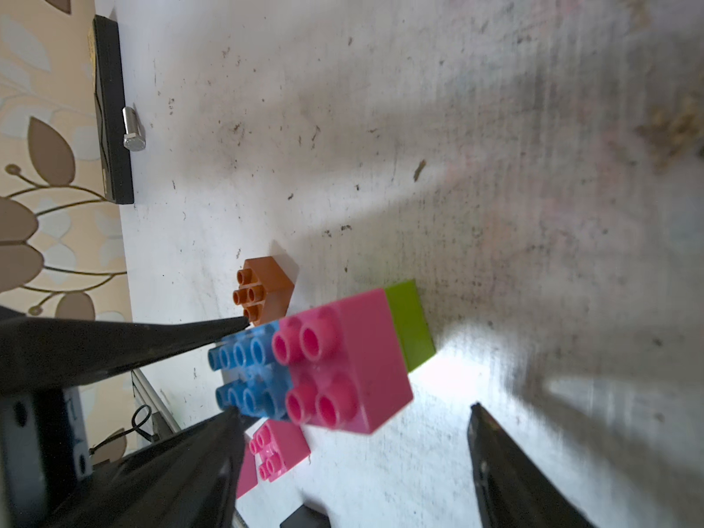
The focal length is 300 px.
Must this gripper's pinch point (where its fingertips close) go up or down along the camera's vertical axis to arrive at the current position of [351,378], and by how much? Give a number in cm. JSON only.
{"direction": "up", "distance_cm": 2.0}

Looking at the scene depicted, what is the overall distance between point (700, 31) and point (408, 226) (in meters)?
0.088

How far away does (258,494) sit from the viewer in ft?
0.839

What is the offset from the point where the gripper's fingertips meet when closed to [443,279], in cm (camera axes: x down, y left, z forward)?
(-4.3, -3.4, 1.9)

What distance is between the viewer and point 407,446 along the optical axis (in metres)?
0.138

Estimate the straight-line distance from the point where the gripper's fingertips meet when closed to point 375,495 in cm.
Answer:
8.9

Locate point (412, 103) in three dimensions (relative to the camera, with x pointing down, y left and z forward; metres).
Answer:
(-0.059, -0.024, 0.114)

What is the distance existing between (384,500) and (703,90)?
0.606ft

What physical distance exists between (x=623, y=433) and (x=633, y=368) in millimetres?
18

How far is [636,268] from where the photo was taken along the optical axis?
0.077 metres

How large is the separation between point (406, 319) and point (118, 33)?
0.565 meters

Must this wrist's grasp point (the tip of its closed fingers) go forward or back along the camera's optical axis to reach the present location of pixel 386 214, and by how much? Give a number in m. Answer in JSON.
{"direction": "forward", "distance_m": 0.033}

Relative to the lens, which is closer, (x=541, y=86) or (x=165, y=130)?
(x=541, y=86)

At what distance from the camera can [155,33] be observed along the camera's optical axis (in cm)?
29.3

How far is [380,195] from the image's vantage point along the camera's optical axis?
130mm

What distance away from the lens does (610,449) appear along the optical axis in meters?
0.086

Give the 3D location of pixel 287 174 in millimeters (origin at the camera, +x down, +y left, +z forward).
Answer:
(-50, 37, 174)

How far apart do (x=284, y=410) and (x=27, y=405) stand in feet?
0.327

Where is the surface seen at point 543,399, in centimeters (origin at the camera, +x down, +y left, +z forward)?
(4.1, -6.3, 9.6)

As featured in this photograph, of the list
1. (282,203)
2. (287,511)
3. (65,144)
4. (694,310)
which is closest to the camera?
(694,310)

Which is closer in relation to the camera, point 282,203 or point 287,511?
point 282,203

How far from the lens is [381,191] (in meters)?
0.130

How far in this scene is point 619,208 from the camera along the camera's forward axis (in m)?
0.078

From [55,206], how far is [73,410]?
0.617 m

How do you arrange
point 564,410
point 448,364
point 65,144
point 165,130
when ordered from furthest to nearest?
point 65,144, point 165,130, point 448,364, point 564,410

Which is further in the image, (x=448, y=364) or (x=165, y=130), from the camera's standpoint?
(x=165, y=130)

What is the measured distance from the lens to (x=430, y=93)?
10.9 cm
